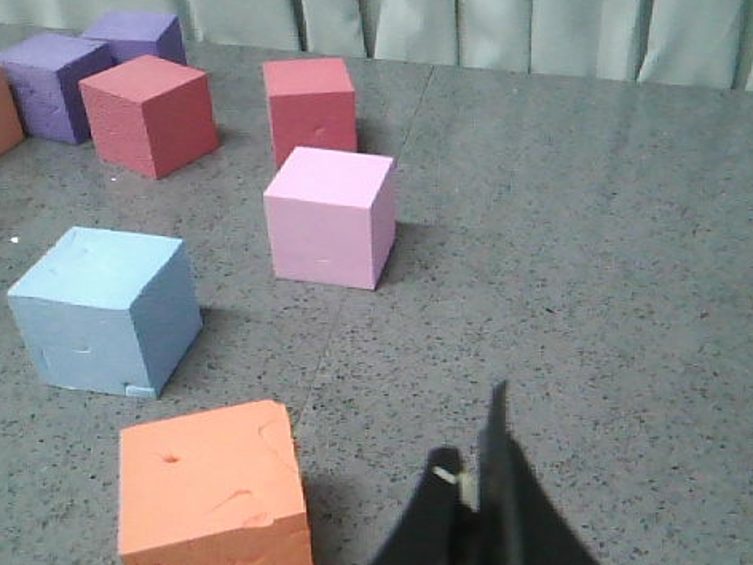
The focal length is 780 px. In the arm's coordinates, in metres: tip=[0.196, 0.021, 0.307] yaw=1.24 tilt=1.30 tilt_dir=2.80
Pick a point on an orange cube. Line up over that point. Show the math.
Orange cube: pixel (214, 548)
Going straight down, the gripper lands: below the picture
Error right in the picture ≈ -0.090 m
Error up in the picture ≈ 0.095 m
Picture right, in the arm's axes = (cos(yaw), sin(yaw)) = (cos(1.24), sin(1.24)) = (0.325, 0.946)
Picture up, in the arm's axes = (-sin(yaw), cos(yaw)) = (-0.946, 0.325)
Move = error right * picture right + error up * picture up = -0.090 * (0.325, 0.946) + 0.095 * (-0.946, 0.325) = (-0.119, -0.054) m
New position = tip + move = (0.196, 0.021) + (-0.119, -0.054) = (0.077, -0.033) m
Length of the move = sqrt((-0.119)^2 + (-0.054)^2) = 0.131 m
Lined up before the move (within 0.02 m)? 0.131 >= 0.02, so no
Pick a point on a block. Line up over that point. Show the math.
Block: pixel (107, 316)
Going straight down, the gripper lands: below the picture
Error right in the picture ≈ -0.169 m
Error up in the picture ≈ 0.217 m
Picture right, in the arm's axes = (cos(yaw), sin(yaw)) = (cos(1.24), sin(1.24)) = (0.325, 0.946)
Picture up, in the arm's axes = (-sin(yaw), cos(yaw)) = (-0.946, 0.325)
Move = error right * picture right + error up * picture up = -0.169 * (0.325, 0.946) + 0.217 * (-0.946, 0.325) = (-0.260, -0.089) m
New position = tip + move = (0.196, 0.021) + (-0.260, -0.089) = (-0.064, -0.068) m
Length of the move = sqrt((-0.260)^2 + (-0.089)^2) = 0.275 m
Lined up before the move (within 0.02 m)? 0.275 >= 0.02, so no
